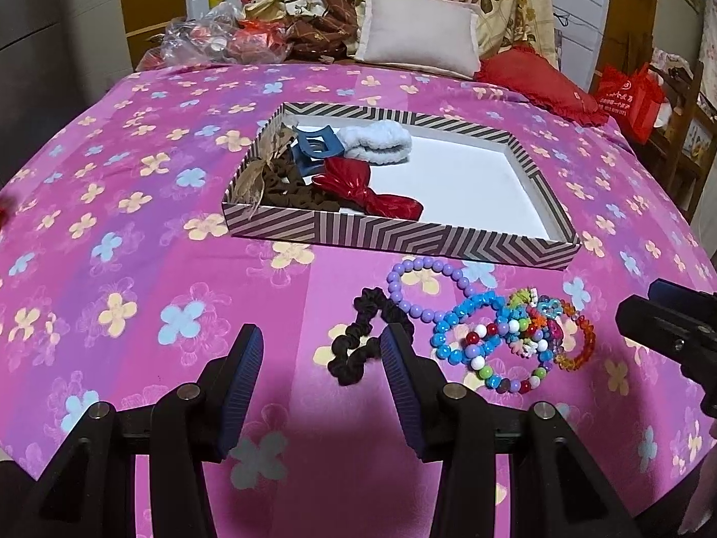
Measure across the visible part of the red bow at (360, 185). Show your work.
Real span ≈ 10.7 cm
Edge pixels: (323, 166), (420, 215)
Apparent span = √((420 − 323)² + (215 − 166)²) = 109 px
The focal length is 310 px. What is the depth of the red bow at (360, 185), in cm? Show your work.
Depth = focal length × real span / apparent span = 310 × 10.7 / 109 = 30.4 cm
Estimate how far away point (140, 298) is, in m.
0.224
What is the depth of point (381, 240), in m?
0.248
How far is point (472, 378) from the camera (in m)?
0.183
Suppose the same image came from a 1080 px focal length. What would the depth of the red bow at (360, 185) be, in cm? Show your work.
Depth = focal length × real span / apparent span = 1080 × 10.7 / 109 = 106.0 cm
